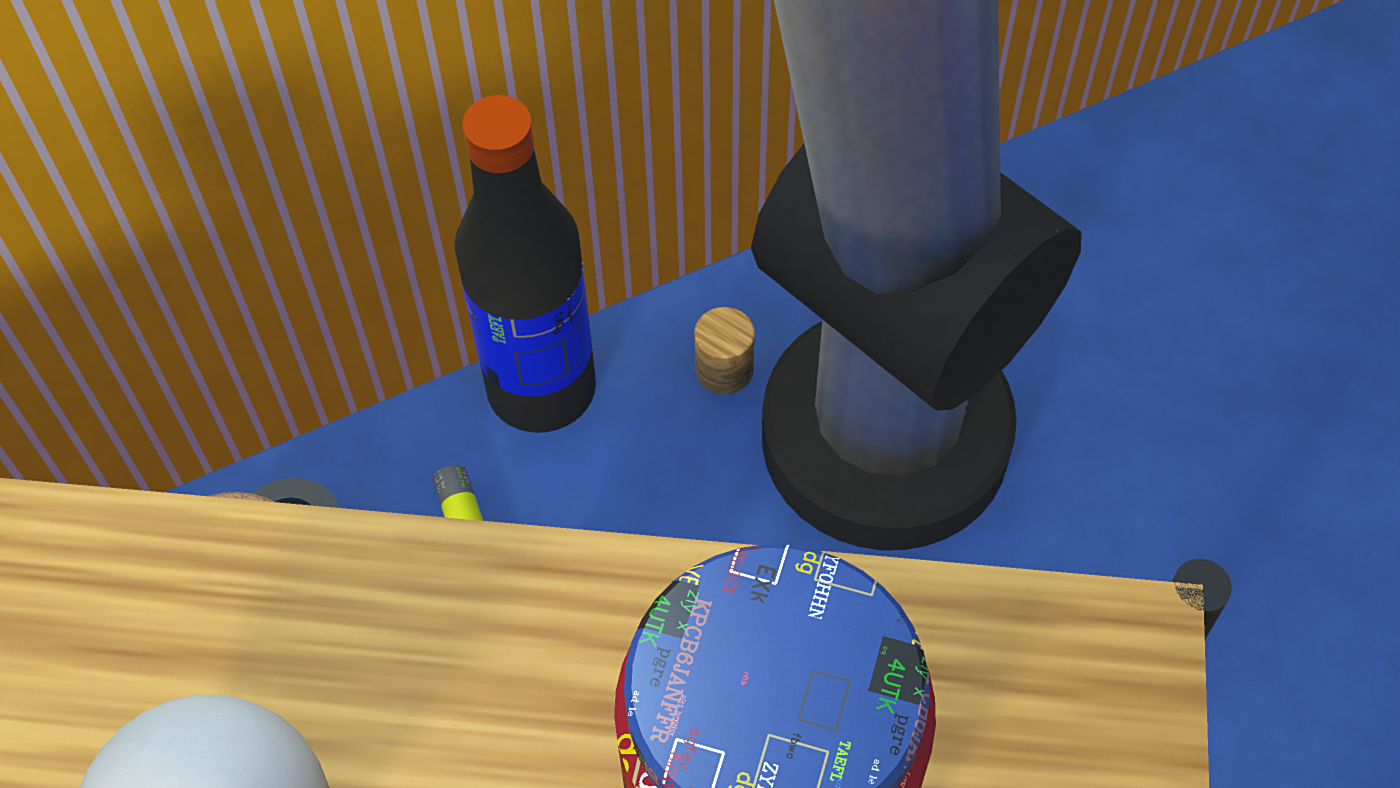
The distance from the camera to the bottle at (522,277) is 89 cm.
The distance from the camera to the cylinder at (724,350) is 99 cm.
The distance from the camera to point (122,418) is 154 cm.
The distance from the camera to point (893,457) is 94 cm.
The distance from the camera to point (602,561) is 63 cm.
